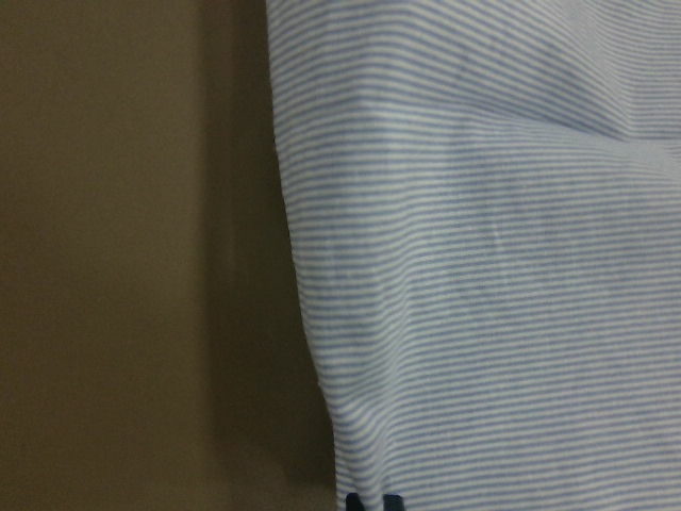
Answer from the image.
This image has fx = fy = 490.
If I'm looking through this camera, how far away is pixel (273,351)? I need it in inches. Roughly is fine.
7 in
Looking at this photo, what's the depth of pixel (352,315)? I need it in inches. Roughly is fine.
6 in
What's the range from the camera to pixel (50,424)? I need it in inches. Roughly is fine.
6 in
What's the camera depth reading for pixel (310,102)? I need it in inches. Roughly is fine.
6 in
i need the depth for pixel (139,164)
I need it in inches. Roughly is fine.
6 in
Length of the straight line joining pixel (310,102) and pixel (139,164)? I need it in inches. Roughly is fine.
2 in
